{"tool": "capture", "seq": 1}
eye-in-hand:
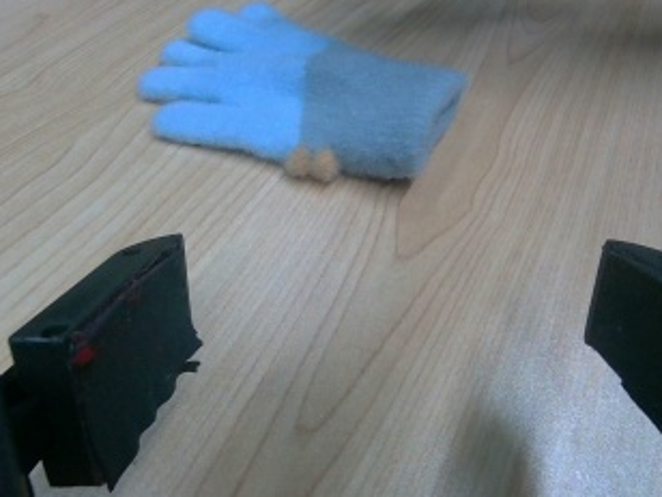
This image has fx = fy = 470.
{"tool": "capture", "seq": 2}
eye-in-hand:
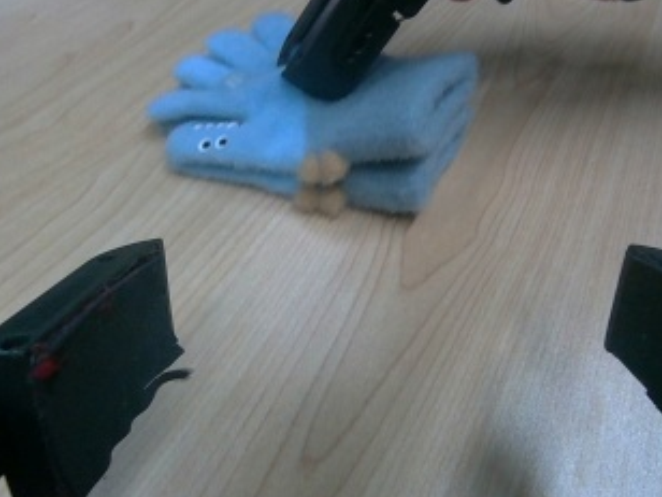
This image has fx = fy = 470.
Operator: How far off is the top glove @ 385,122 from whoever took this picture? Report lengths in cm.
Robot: About 15.1 centimeters.
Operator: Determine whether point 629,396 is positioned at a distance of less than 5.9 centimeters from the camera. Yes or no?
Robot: no
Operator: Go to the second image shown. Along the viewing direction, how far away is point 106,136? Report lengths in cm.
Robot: 20.6 centimeters.
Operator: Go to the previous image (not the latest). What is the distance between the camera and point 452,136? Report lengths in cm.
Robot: The depth is 17.9 centimeters.
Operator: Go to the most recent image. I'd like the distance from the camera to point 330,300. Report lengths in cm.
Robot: 14.6 centimeters or so.
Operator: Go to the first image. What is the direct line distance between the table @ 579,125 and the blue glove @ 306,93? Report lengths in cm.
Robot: approx 10.9 centimeters
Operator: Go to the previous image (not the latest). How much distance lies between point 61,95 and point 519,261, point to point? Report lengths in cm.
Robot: Roughly 19.2 centimeters.
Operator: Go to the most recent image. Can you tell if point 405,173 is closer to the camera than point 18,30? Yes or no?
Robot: yes
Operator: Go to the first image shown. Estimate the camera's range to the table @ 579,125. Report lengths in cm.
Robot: Looks like 18.3 centimeters.
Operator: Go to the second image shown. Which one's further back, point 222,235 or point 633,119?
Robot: The more distant is point 633,119.
